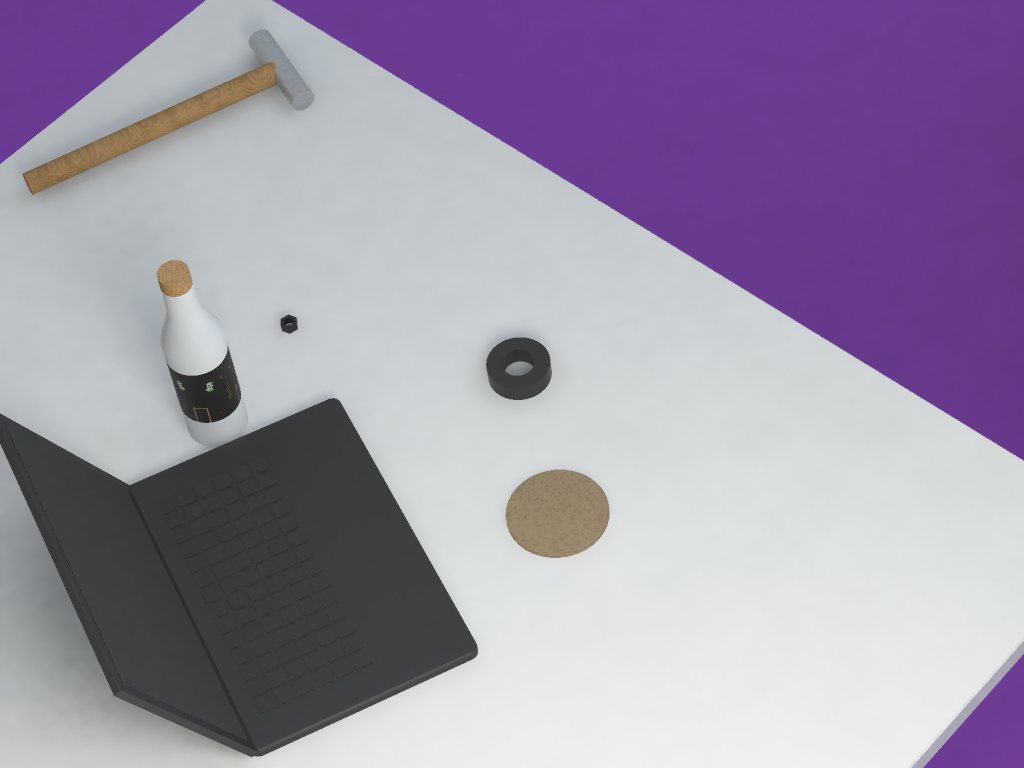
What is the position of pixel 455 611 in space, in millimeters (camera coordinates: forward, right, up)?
(2424, -52, -208)

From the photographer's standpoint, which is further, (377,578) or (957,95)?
(957,95)

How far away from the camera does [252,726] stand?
2370 millimetres

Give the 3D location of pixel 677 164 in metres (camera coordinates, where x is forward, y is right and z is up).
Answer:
(3.865, 0.242, 0.321)

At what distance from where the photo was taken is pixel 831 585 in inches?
95.22

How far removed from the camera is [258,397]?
261.0cm

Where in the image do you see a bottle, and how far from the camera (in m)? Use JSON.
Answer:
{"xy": [199, 361], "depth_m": 2.471}

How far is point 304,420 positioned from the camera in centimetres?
257.2

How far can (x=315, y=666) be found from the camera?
240.1cm

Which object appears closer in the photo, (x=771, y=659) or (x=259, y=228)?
(x=771, y=659)

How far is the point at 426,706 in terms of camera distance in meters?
2.380

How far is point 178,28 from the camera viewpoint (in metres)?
2.933

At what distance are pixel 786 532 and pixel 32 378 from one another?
2.538 feet

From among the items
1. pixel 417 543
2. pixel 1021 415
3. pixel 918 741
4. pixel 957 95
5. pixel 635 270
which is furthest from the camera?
pixel 957 95

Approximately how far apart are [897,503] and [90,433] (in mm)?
788

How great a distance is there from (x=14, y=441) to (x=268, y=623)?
0.937 ft

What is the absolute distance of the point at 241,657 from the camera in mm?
2414

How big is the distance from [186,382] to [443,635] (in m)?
0.348
